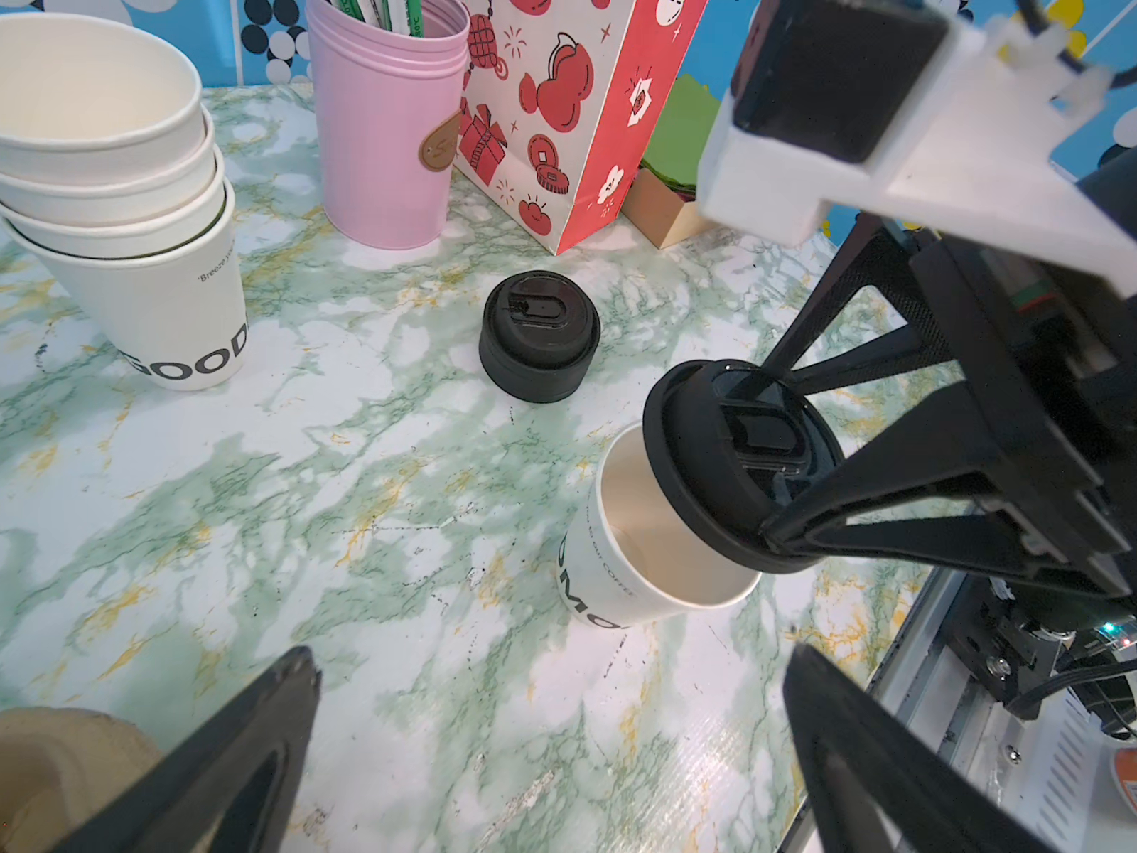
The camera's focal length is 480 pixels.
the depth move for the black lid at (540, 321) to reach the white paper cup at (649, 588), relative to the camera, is closer
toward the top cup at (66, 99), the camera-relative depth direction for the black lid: closer
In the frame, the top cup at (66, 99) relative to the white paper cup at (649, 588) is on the left.
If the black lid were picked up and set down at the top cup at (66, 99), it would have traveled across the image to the left.
